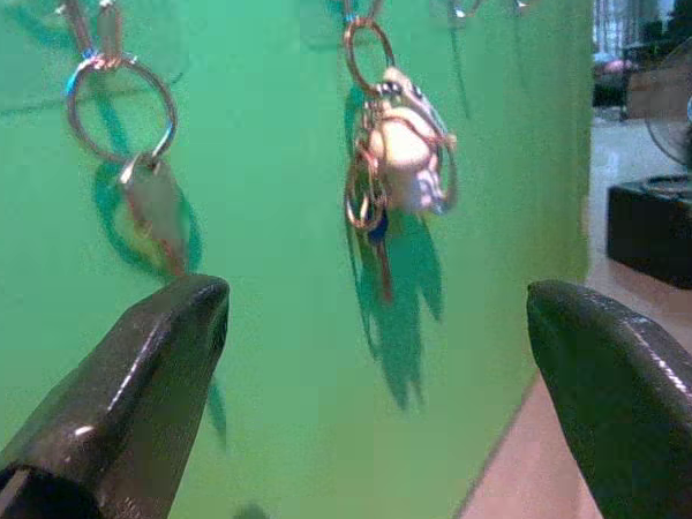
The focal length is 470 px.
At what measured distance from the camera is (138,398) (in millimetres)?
62

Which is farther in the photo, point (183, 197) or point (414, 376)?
point (414, 376)

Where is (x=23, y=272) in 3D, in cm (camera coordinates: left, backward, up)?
(6.7, -9.7, -0.3)

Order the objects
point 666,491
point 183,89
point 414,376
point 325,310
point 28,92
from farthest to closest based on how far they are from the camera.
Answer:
point 414,376, point 325,310, point 183,89, point 28,92, point 666,491

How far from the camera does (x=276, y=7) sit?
14.6 cm

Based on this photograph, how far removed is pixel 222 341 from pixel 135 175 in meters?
0.047

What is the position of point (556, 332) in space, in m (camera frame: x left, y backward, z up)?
(-0.040, -0.090, -0.014)

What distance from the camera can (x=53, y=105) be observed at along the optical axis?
9.9 cm

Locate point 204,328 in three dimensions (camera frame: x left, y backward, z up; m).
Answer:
(0.026, -0.085, -0.013)

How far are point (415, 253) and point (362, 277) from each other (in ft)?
0.132

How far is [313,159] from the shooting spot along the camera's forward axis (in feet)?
0.542

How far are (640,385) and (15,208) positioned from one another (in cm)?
11.6

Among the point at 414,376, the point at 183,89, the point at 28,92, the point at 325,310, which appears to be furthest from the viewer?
the point at 414,376

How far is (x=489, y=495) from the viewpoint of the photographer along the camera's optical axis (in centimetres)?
35.8

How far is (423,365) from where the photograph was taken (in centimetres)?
24.3

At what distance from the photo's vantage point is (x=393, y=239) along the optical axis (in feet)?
0.685

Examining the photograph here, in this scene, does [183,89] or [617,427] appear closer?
[617,427]

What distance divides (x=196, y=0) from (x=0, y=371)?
101mm

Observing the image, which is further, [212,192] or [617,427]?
[212,192]

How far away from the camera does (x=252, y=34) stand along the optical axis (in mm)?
140

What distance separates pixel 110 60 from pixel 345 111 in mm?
90

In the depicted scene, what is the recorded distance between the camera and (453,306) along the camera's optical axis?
0.868 feet
